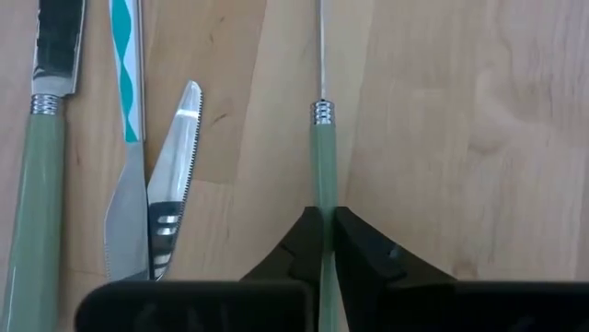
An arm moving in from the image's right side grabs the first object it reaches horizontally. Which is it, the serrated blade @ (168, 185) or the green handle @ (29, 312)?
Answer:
The serrated blade
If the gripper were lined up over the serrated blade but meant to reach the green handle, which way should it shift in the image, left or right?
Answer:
Left
